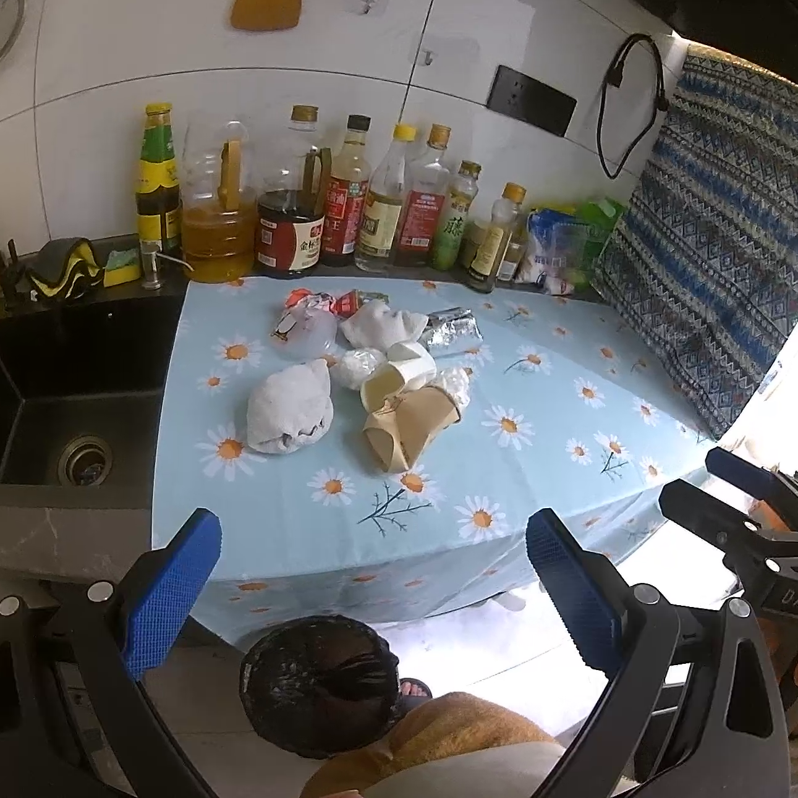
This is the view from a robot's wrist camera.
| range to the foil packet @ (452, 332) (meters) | 0.446 |
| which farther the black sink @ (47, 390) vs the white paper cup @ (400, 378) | black sink |
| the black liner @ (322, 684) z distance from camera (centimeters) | 56.7 |
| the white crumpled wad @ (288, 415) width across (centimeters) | 7.8 |
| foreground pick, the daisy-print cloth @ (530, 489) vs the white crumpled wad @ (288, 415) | white crumpled wad |
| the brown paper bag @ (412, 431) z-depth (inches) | 13.2 |
